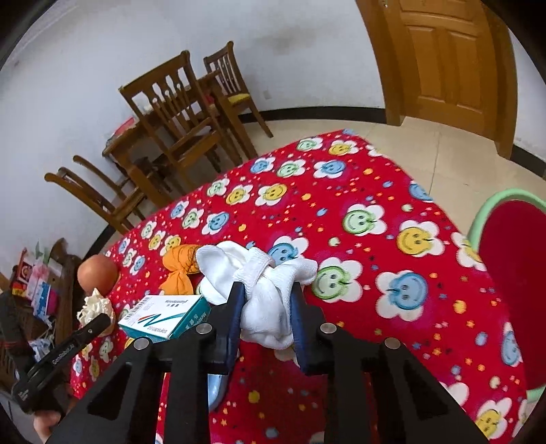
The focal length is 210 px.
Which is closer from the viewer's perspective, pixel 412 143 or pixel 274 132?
pixel 412 143

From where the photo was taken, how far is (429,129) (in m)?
1.007

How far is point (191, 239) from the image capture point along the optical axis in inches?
9.67

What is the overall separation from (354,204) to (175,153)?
1113 millimetres

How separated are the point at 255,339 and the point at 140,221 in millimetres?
2044

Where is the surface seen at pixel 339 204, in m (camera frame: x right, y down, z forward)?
(0.066, -0.028, 0.189)

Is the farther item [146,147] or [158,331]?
[146,147]

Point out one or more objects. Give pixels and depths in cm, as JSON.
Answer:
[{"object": "orange wrapper", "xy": [180, 269], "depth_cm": 19.1}, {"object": "medicine box", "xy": [165, 315], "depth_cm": 14.3}]

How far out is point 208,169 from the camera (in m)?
1.733

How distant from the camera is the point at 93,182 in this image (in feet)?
4.888

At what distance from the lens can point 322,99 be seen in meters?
1.417

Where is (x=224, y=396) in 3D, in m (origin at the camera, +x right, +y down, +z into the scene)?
(-0.031, 0.116, 0.116)

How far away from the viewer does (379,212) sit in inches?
6.46

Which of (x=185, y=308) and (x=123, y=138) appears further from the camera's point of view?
(x=123, y=138)

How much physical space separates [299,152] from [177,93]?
38.10 inches

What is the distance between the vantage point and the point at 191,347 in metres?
0.063

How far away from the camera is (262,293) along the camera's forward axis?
115 millimetres

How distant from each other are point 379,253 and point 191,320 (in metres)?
0.149
